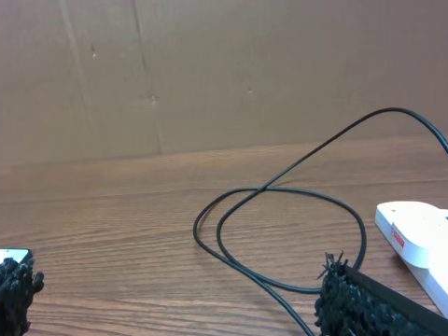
**Could the gripper sweep through the whole left half of the photo and hit the white adapter block at pixel (436, 245)?**
No

**Is the white adapter block at pixel (436, 245) more or less of a hazard to an arm working on the right side of the view than to one on the left?**
More

